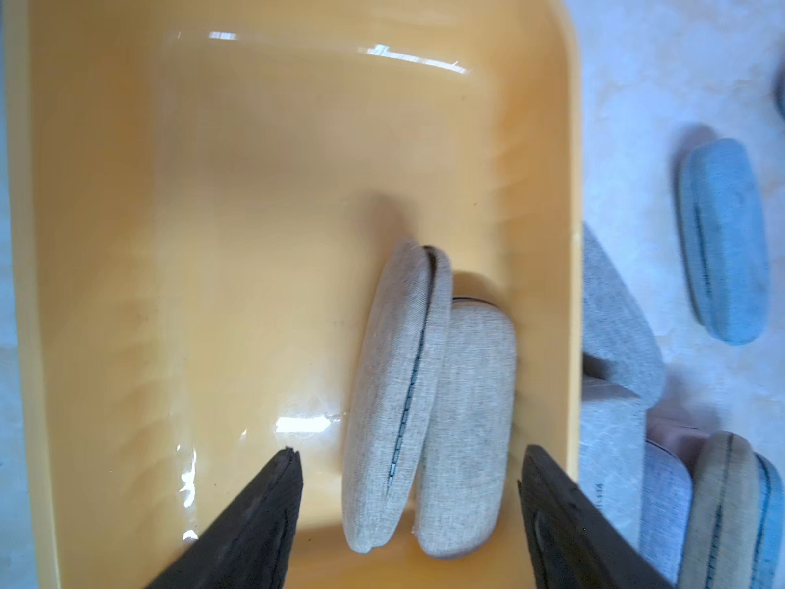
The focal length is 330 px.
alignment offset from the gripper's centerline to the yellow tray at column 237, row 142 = left: 9.9 centimetres, up: 7.1 centimetres
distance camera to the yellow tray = 19.5 centimetres
